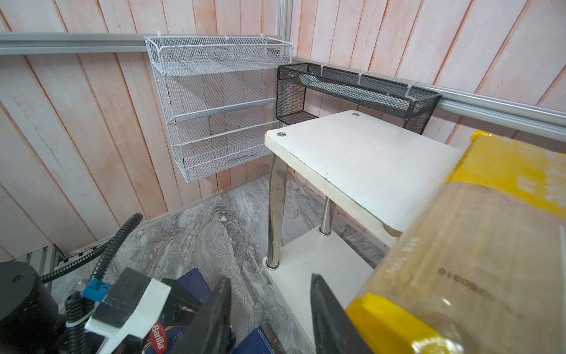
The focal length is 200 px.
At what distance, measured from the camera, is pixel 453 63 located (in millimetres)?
362

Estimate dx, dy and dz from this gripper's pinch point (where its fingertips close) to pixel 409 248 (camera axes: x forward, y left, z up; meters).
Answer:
(0.014, -0.078, 0.012)

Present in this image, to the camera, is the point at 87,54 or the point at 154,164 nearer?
the point at 87,54

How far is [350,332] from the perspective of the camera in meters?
0.061

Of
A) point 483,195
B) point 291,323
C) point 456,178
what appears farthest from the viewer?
point 291,323

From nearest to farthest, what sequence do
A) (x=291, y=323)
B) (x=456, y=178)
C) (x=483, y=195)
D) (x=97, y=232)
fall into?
1. (x=483, y=195)
2. (x=456, y=178)
3. (x=291, y=323)
4. (x=97, y=232)

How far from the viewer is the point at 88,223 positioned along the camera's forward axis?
1.812 ft

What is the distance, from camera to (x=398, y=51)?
0.422m

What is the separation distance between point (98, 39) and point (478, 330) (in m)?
0.595

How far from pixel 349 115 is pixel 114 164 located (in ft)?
1.916

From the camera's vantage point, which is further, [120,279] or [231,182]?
[231,182]

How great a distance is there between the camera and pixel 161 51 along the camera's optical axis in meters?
0.350

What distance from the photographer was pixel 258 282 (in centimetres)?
45.9

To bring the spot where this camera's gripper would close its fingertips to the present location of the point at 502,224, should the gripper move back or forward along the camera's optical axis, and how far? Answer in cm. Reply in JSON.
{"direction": "forward", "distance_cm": 2.2}

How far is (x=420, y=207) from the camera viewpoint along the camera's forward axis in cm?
16.7

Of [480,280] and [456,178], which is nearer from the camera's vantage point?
[480,280]

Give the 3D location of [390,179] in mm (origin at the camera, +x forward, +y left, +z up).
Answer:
(196, -121, -5)

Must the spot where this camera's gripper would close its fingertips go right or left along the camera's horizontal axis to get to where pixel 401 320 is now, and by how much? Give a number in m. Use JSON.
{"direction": "right", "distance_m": 0.054}

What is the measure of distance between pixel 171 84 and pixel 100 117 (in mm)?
177

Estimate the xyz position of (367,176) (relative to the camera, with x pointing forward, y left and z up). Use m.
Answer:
(0.199, -0.099, -0.002)

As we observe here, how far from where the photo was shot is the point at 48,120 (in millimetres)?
418

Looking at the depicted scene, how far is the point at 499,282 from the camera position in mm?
86

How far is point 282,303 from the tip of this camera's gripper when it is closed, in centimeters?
39.5

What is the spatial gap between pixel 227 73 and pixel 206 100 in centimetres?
9.9

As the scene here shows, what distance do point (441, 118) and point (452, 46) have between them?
119 mm

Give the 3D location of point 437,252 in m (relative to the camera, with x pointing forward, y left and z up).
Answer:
(0.101, -0.087, -0.038)

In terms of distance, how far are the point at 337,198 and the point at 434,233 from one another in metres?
0.079
